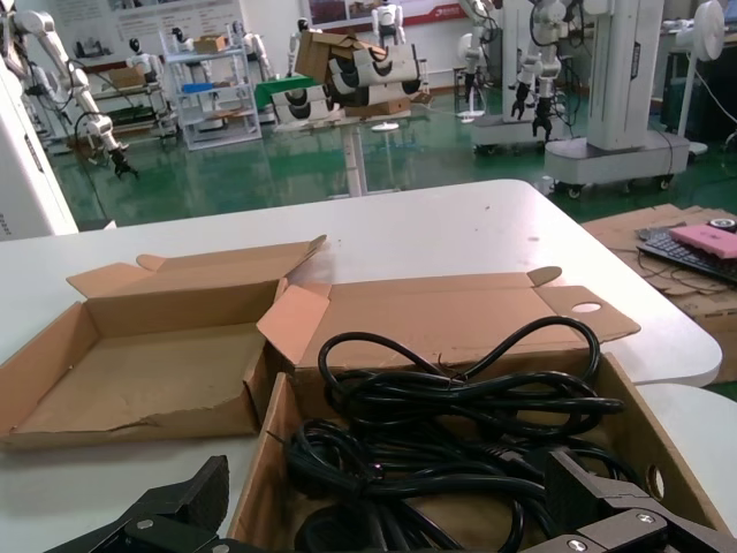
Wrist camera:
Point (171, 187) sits 149.2 in from the camera.
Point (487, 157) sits 130.7 in from the camera.
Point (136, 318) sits 20.5 in from the camera.
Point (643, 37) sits 81.6 in from the camera.
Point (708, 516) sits 8.6 in from the camera.
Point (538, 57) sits 96.5 in from the camera.
